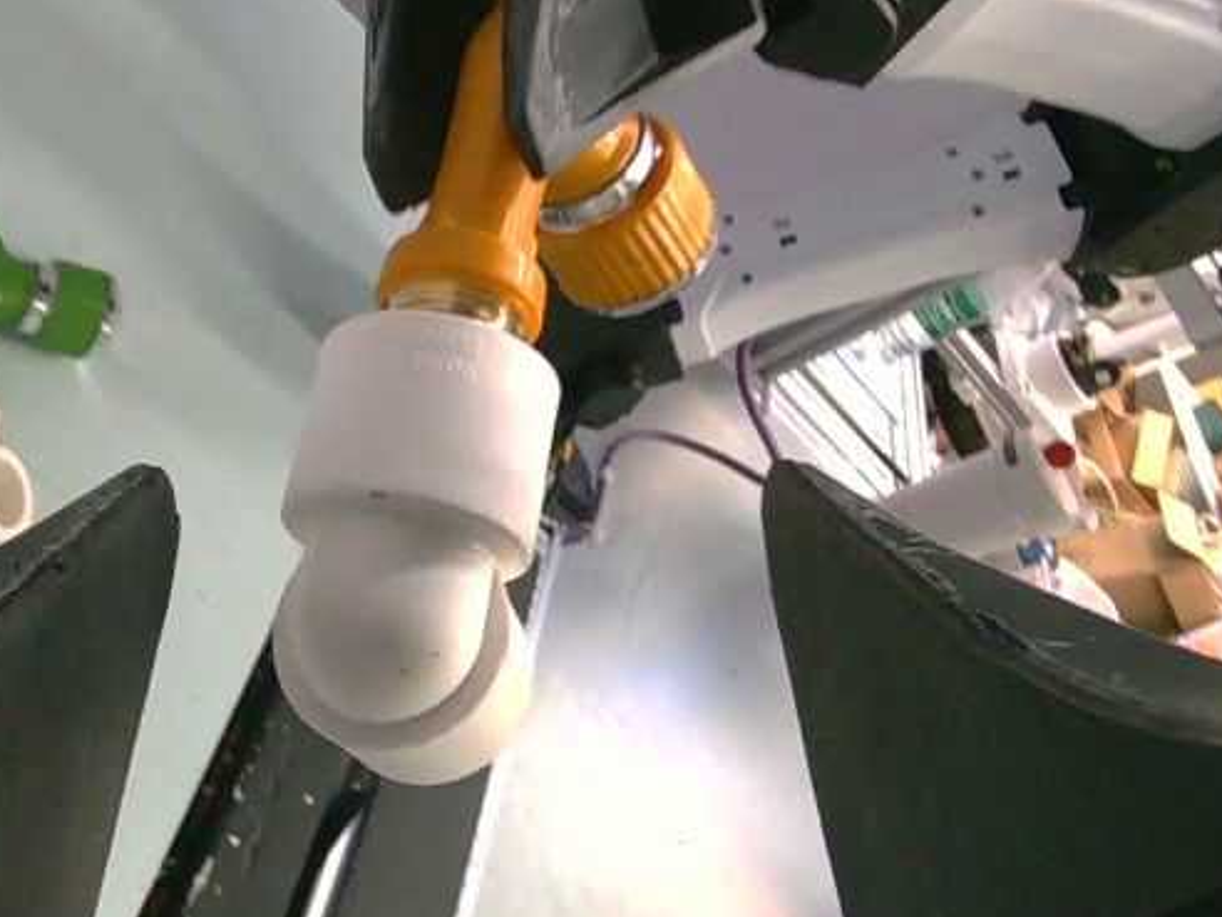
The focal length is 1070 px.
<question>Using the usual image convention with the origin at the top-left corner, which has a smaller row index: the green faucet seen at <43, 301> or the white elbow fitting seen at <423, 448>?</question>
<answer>the green faucet</answer>
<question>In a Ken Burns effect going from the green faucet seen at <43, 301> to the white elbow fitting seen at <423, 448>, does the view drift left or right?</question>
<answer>right</answer>
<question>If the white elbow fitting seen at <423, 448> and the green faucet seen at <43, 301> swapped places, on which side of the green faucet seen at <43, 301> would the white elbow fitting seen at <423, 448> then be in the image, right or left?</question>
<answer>left</answer>
